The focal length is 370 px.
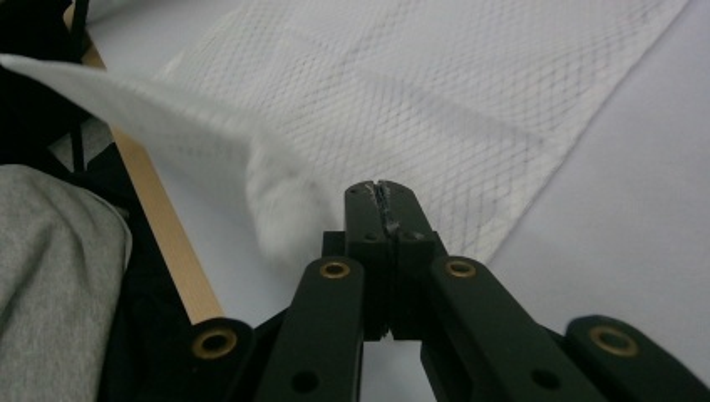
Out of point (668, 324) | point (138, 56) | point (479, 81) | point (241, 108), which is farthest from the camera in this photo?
point (138, 56)

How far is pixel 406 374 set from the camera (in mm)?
147

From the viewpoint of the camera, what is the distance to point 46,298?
0.745 ft

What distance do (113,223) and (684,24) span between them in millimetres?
394

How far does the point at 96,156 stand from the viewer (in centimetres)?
37.6

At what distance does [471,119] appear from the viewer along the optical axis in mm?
197

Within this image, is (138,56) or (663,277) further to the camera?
(138,56)

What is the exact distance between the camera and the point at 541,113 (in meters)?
0.188

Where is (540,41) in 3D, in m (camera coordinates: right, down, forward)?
(0.108, -0.093, 0.211)

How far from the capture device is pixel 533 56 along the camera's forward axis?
20.7 cm

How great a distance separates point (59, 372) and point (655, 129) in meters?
0.340

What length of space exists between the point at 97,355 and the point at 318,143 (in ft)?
0.630

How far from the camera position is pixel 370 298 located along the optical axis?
0.081m

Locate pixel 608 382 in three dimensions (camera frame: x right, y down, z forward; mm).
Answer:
(36, 26, 51)

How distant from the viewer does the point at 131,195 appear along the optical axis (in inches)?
12.29

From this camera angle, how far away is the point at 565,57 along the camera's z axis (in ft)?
0.657

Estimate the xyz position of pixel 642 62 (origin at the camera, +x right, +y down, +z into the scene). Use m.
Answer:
(0.149, -0.071, 0.187)

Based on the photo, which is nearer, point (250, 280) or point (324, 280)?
point (324, 280)

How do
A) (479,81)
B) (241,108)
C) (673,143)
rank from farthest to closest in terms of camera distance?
(241,108), (479,81), (673,143)

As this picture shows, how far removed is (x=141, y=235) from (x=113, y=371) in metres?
0.111

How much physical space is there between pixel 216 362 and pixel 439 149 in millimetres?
162

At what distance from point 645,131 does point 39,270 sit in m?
0.355

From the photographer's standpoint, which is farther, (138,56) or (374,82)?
(138,56)
